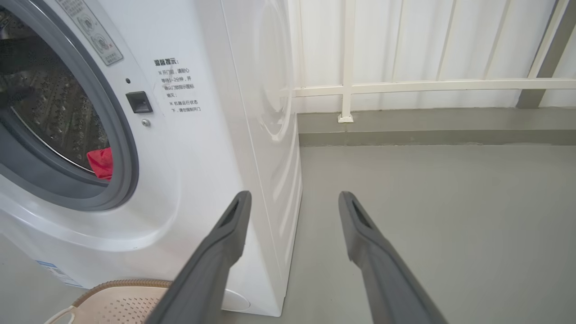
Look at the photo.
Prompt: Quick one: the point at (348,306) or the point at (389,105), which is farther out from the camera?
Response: The point at (389,105).

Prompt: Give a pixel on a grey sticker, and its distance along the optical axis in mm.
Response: (90,28), 186 mm

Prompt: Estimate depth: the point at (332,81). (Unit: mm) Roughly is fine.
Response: 942 mm.

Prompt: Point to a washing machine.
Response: (202,180)

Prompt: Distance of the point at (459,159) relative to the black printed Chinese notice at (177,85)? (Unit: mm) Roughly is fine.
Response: 931 mm.

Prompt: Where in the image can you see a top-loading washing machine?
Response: Not in this picture.

